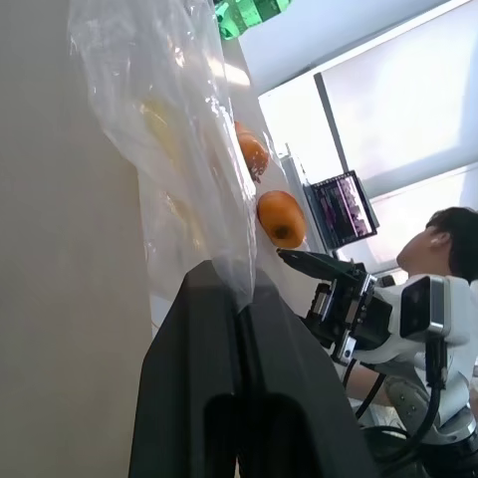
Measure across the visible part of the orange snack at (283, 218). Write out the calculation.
True size ≈ 5.1 cm
Edges: (264, 228), (301, 210)
Size in pixels = √((301 - 264)² + (228 - 210)²) = 41 px
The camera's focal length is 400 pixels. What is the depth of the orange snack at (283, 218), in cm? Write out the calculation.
Distance = focal length · true size / size in pixels = 400 · 5.1 / 41 = 49.8 cm
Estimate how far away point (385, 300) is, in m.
0.326
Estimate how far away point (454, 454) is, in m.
0.352
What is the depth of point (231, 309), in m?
0.075
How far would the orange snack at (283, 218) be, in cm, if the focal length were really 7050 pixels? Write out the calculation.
Distance = focal length · true size / size in pixels = 7050 · 5.1 / 41 = 877.0 cm
